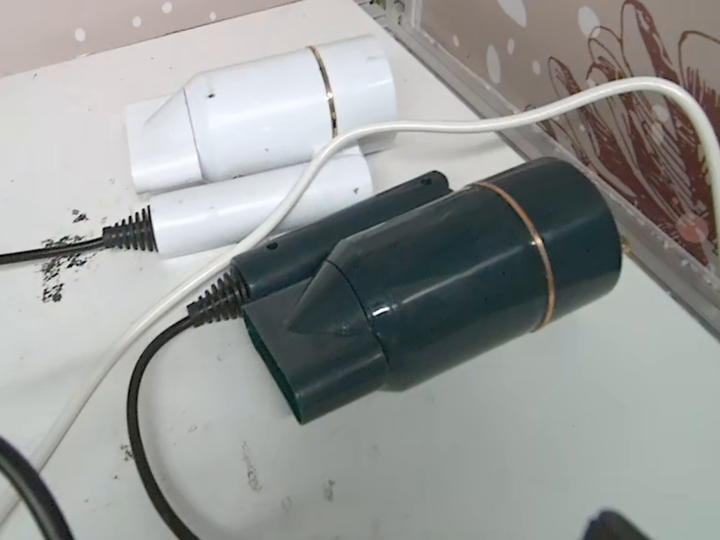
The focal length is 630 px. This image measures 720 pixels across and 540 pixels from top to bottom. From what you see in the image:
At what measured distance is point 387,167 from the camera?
1.293 ft

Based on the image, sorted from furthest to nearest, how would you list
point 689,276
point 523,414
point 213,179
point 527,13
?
point 527,13, point 689,276, point 213,179, point 523,414

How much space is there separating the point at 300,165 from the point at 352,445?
149 millimetres

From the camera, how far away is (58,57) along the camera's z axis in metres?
0.502

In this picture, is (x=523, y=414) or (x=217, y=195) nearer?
(x=523, y=414)

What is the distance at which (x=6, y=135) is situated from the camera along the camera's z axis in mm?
410

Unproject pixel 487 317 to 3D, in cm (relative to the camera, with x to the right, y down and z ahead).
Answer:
(5.0, 1.6, 27.1)

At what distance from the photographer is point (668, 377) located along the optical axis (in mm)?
311

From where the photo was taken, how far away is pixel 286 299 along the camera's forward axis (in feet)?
0.925

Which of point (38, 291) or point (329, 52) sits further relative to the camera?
point (329, 52)

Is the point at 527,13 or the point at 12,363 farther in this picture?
the point at 527,13

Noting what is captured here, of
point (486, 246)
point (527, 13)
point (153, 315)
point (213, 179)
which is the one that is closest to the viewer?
point (486, 246)

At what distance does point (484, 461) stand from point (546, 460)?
25 millimetres

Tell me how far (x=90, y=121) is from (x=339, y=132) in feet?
0.641

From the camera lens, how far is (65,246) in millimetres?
342

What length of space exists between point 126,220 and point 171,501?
0.143 m

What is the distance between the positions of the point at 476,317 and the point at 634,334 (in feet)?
0.324

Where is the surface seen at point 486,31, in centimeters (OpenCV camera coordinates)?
(10.0, -18.2, 51.3)

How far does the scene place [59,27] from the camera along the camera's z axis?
488mm

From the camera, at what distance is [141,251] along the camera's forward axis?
345 millimetres

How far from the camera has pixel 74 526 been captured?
9.90 inches

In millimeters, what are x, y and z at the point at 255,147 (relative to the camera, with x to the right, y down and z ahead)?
(-60, -65, 345)

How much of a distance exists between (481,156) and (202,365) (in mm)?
215
